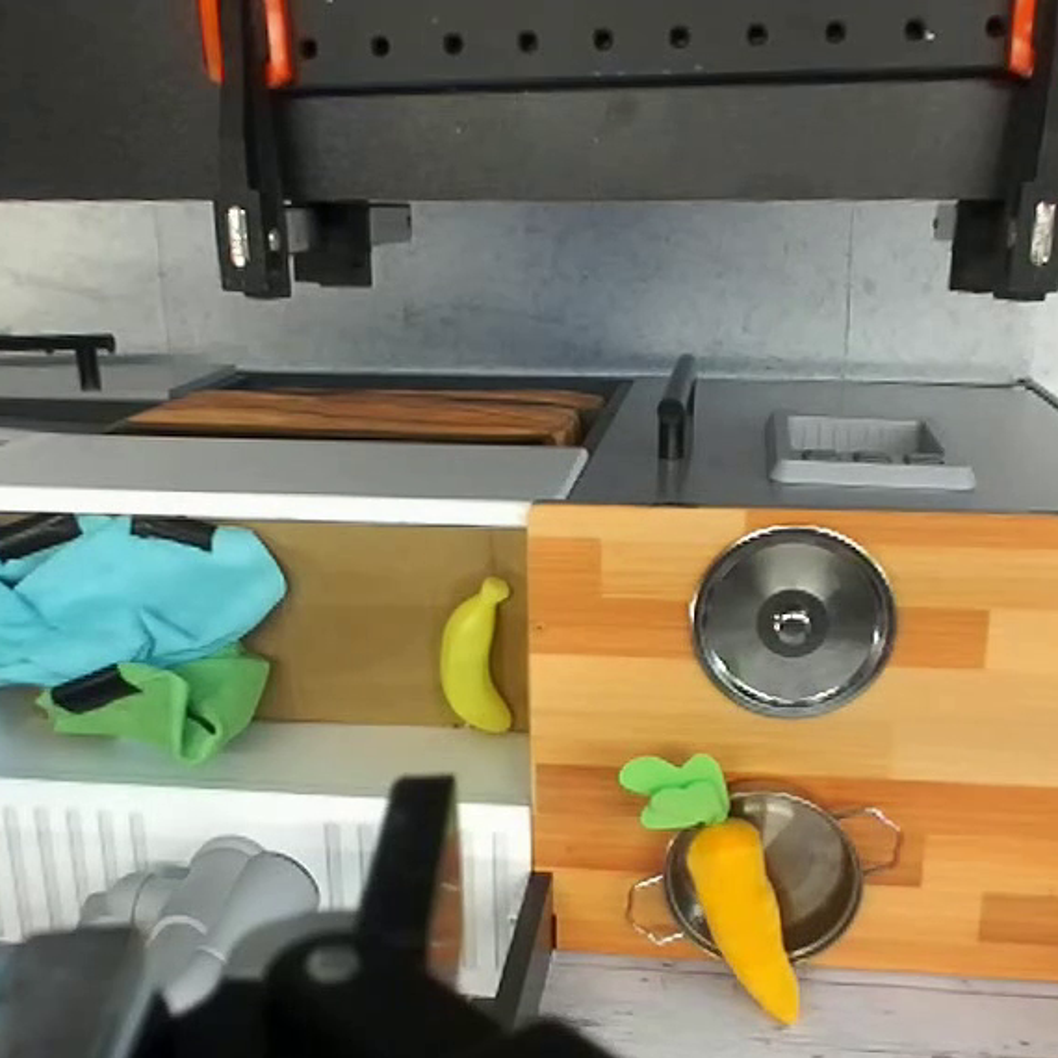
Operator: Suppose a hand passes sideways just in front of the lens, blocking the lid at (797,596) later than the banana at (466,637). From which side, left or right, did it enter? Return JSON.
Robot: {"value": "left"}
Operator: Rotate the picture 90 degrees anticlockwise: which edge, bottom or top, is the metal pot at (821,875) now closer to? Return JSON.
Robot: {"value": "top"}
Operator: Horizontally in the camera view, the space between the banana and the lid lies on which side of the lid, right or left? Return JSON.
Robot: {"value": "left"}
